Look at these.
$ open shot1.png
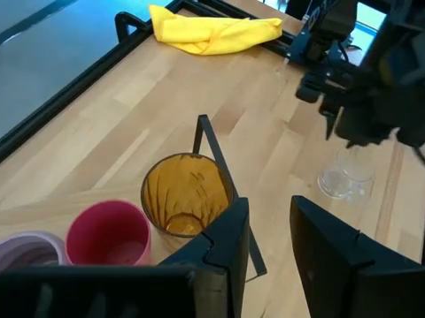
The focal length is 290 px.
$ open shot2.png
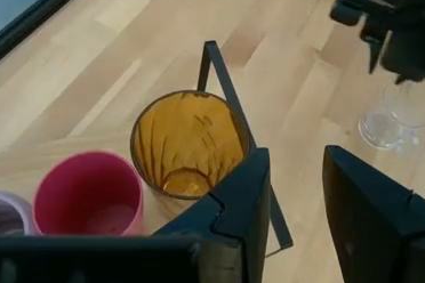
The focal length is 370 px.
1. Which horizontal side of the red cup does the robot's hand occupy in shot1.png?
right
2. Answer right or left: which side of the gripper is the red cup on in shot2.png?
left
